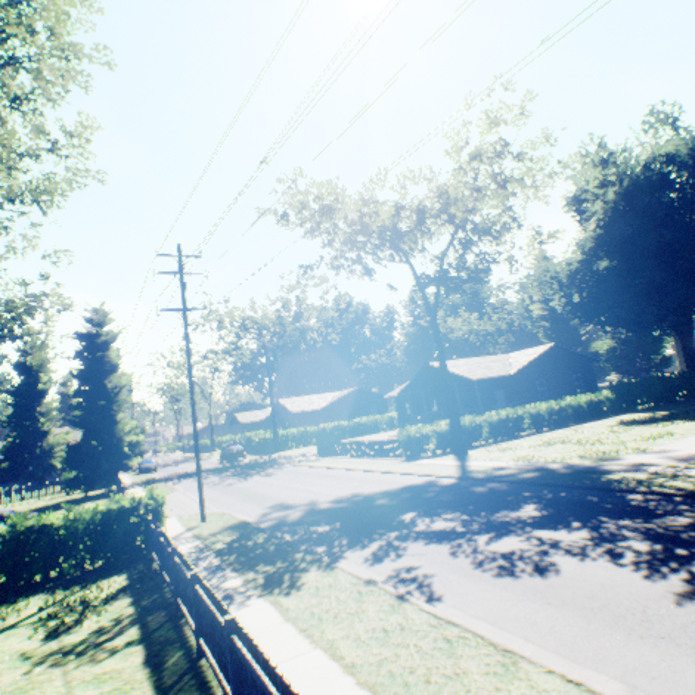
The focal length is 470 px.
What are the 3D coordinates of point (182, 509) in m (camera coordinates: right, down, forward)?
(-8.24, 7.90, 23.87)

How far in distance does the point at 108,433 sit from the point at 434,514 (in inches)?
1296

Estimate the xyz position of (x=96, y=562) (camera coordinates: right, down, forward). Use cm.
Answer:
(-796, 671, 1527)

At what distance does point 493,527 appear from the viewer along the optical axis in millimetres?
13079

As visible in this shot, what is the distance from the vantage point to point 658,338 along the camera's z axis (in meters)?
70.5

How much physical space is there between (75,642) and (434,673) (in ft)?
23.7

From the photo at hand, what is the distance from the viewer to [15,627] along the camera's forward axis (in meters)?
10.9

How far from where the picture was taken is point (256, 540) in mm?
15085

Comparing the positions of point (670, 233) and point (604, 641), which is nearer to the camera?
point (604, 641)

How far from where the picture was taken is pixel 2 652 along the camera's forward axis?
377 inches

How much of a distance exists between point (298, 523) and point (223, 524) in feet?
10.6

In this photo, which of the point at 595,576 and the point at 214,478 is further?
the point at 214,478

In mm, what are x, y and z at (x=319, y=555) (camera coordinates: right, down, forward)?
(-754, 5207, 12530)

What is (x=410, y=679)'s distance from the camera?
21.4 feet

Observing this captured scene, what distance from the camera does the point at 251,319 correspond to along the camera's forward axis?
64.4 metres

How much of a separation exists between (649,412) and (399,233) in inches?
901

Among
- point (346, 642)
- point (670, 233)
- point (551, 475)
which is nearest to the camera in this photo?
point (346, 642)

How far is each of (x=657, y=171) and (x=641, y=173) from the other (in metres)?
4.13

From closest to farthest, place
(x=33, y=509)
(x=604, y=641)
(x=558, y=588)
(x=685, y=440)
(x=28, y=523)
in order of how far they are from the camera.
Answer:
(x=604, y=641), (x=558, y=588), (x=28, y=523), (x=685, y=440), (x=33, y=509)

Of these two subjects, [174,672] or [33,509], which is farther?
[33,509]

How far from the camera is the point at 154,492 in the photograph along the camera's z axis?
16.4 meters

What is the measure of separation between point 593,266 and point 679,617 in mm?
41945

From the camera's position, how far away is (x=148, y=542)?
1590cm
